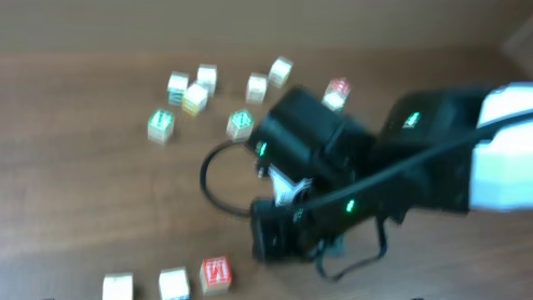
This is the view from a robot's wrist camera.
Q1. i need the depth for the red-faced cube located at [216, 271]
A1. Roughly 41.1 centimetres from the viewpoint.

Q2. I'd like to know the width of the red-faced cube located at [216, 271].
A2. Looks like 3.5 centimetres.

